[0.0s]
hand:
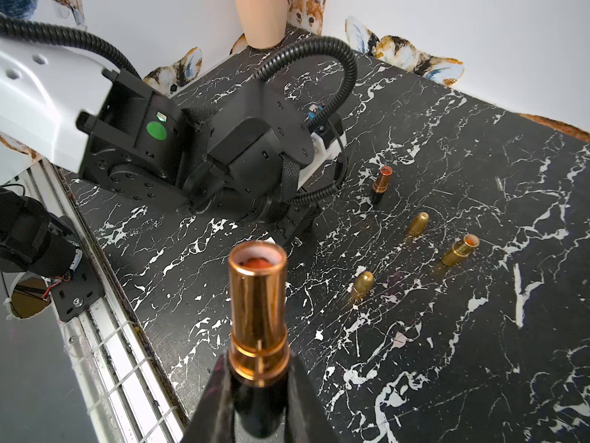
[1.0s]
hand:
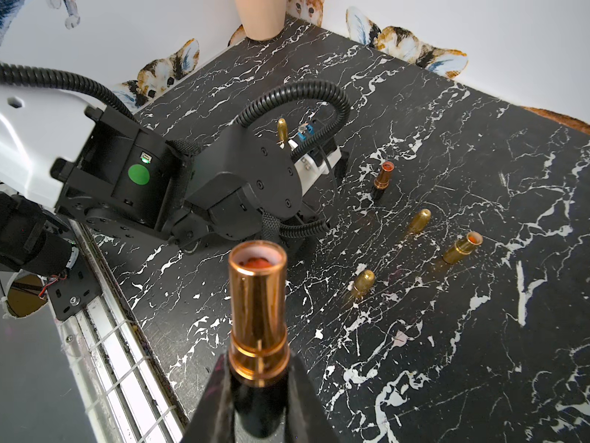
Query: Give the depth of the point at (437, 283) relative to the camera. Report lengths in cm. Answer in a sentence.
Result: The camera depth at the point at (437, 283) is 36.1 cm.
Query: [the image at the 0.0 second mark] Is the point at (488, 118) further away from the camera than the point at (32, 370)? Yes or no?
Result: yes
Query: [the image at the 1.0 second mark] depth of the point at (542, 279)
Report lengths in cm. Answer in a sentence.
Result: In camera coordinates, the point at (542, 279) has a depth of 36.1 cm.
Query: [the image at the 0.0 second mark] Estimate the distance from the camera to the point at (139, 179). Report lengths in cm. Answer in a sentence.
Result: In camera coordinates, the point at (139, 179) has a depth of 16.1 cm.
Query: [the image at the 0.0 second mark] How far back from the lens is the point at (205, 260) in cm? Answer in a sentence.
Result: Measured from the camera, the point at (205, 260) is 39.1 cm away.
